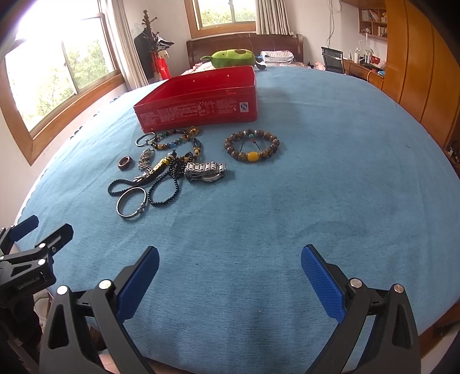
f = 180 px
Question: Find the depth of the open red tin box at (197, 111).
Answer: 29.0 cm.

Question: If I'm looking through this camera, how far away is the yellow bead at (253, 156)?
Answer: Roughly 22.8 cm from the viewpoint.

Question: The length of the metal watch at (204, 171) is what?
Answer: That's around 5.0 cm.

